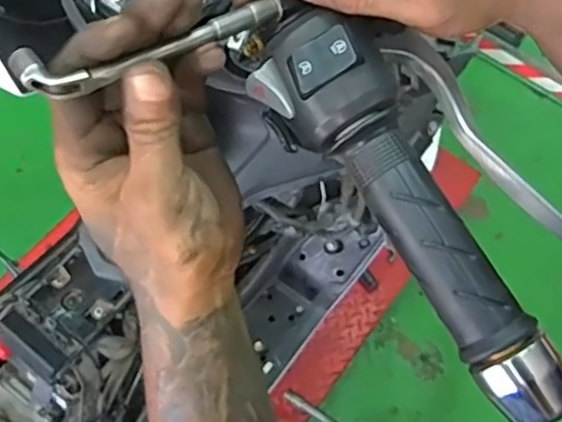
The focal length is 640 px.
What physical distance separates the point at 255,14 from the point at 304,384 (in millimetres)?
1144

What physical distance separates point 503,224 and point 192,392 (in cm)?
153.6

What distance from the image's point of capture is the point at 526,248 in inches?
67.36

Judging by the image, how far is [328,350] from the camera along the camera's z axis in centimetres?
141.1

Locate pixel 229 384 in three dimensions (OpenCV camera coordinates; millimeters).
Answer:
(-27, 89, 328)

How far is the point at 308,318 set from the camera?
1.054 metres

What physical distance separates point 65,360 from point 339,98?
0.543 m

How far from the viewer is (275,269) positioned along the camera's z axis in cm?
100.7

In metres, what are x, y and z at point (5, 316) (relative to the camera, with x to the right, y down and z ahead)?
(-0.326, 0.125, 0.729)

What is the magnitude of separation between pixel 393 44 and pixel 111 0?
0.798ft

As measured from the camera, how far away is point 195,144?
0.310 m

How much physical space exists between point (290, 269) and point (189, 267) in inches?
30.29

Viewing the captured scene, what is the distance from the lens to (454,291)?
0.284 meters

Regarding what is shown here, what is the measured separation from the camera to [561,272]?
5.508 ft

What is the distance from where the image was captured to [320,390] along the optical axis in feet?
4.311

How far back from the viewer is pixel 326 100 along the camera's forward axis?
0.975 ft

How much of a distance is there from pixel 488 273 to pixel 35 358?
1.890 ft

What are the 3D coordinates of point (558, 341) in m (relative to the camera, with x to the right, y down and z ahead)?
(0.712, 0.336, 1.716)
